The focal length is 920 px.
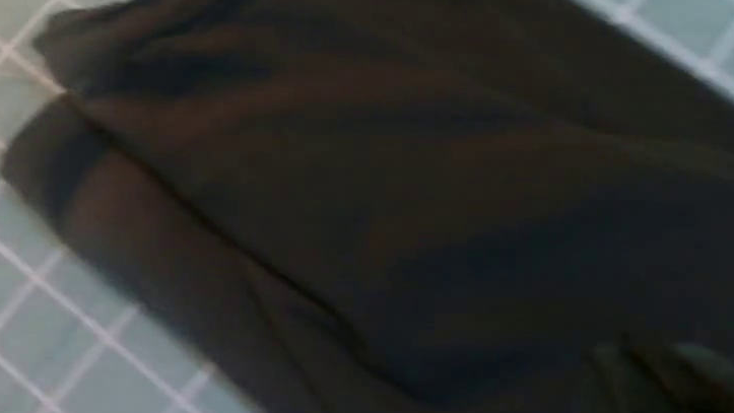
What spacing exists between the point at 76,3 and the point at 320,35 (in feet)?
0.409

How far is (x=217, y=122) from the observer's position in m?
0.422

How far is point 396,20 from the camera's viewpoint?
42.6cm

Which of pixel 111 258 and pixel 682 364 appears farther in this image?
pixel 111 258

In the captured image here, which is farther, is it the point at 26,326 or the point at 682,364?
the point at 26,326

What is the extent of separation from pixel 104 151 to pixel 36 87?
5.3 centimetres

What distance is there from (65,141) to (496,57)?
0.676ft

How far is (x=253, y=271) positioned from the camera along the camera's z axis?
416mm

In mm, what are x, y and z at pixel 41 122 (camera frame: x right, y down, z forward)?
(-156, -40, 429)

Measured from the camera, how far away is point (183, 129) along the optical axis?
16.61 inches

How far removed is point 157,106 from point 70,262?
0.084 metres

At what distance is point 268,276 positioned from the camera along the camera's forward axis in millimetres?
416

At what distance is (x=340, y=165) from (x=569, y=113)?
105 millimetres

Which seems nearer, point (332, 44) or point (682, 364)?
point (682, 364)

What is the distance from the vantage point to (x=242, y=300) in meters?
0.416

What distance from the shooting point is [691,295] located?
0.413 metres

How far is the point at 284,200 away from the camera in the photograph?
419mm

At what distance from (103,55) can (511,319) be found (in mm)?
225

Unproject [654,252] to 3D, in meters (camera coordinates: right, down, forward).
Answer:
(0.123, 0.019, 0.413)

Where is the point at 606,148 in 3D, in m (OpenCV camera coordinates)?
(0.105, -0.026, 0.417)

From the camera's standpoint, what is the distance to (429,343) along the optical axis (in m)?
0.404
